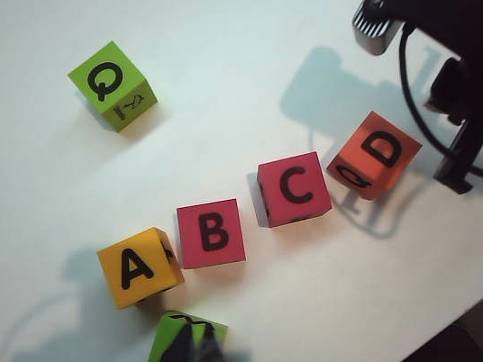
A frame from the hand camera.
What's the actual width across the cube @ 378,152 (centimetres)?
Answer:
The true width of the cube @ 378,152 is 5.0 cm.
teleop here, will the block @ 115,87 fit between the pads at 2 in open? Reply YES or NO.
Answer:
NO
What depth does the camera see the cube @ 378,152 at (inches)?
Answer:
The cube @ 378,152 sits 13.4 in from the camera.
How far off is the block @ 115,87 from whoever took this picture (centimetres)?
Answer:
The block @ 115,87 lies at roughly 36.5 cm from the camera.
